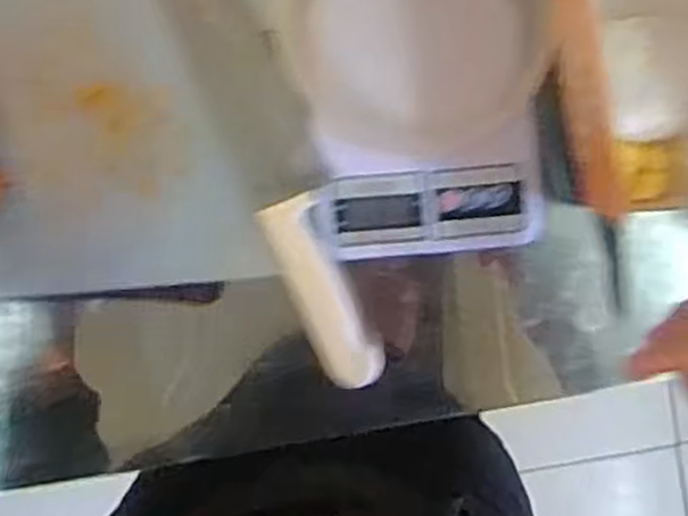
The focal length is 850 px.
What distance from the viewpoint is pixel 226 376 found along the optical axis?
0.828 meters

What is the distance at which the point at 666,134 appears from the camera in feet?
1.699

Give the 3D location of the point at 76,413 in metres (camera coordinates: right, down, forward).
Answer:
(-0.229, 0.133, 0.750)

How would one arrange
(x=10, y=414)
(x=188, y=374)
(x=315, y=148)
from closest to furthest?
(x=315, y=148), (x=10, y=414), (x=188, y=374)

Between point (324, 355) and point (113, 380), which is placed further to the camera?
point (113, 380)

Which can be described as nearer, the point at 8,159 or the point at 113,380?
the point at 8,159

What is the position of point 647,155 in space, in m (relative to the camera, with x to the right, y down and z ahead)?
(0.193, -0.065, 0.528)

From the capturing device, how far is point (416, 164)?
52.6 centimetres

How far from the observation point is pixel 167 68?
0.541 meters

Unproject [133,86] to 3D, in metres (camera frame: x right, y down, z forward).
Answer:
(-0.133, -0.109, 0.543)

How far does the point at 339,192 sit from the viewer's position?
1.749 ft

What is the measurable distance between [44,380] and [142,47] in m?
0.332

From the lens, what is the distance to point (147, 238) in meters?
0.546

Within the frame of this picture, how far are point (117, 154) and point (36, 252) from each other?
3.08 inches

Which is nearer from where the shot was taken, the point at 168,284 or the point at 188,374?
the point at 168,284

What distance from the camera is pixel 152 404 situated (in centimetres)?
78.1

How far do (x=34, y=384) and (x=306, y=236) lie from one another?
333 millimetres

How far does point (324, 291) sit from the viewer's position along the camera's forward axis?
531 mm

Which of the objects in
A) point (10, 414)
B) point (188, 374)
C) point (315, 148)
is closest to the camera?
point (315, 148)

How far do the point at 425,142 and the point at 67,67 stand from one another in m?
0.229

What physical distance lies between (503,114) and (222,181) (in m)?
0.183

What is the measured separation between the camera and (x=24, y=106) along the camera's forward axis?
0.536m

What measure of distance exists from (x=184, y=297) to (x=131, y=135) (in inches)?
4.28
